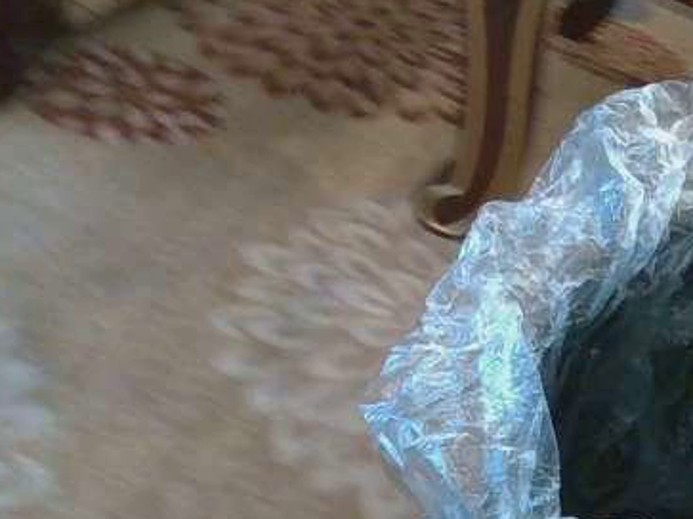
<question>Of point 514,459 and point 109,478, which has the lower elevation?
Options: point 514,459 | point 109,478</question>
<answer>point 109,478</answer>
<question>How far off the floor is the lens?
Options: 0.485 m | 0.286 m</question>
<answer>0.485 m</answer>
